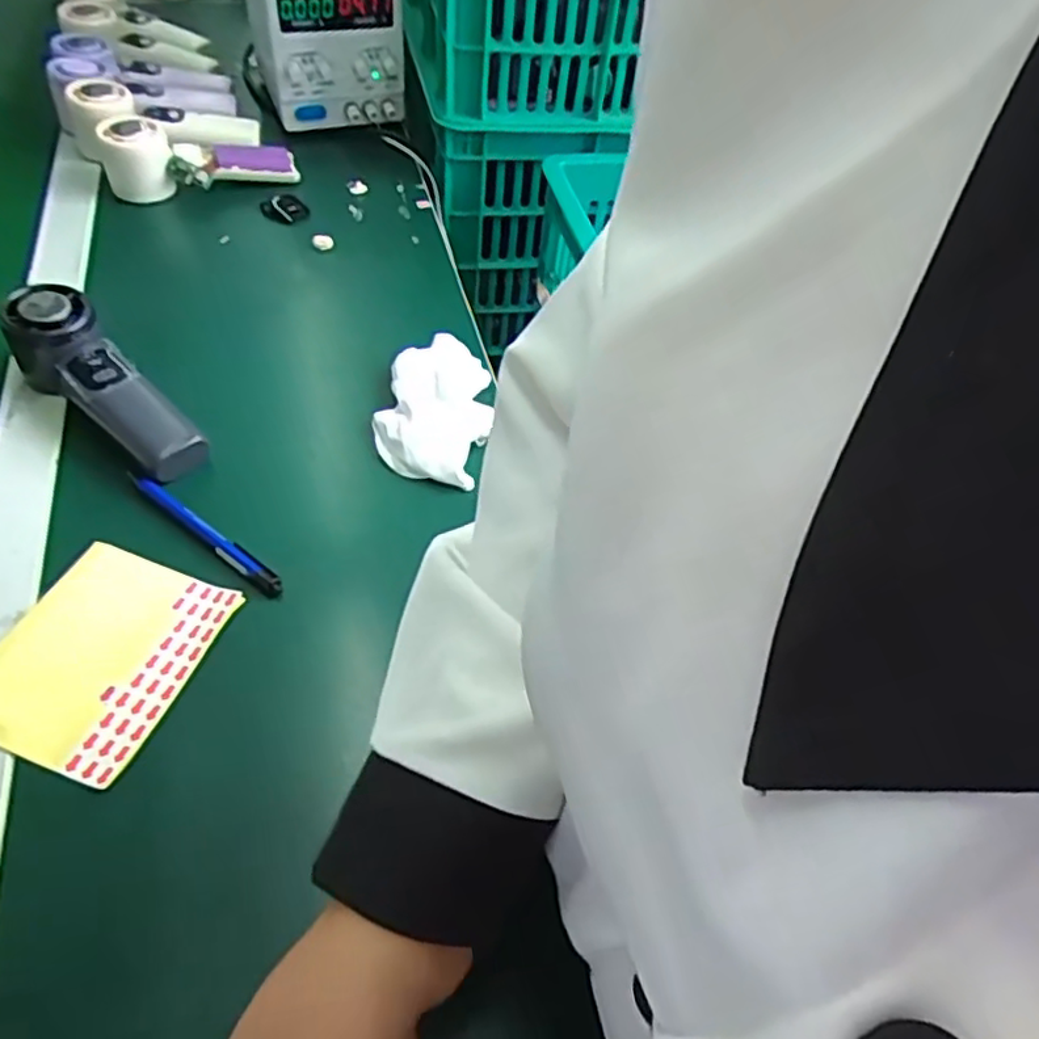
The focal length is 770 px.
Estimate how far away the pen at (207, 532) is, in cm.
46.5
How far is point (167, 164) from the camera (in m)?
0.671
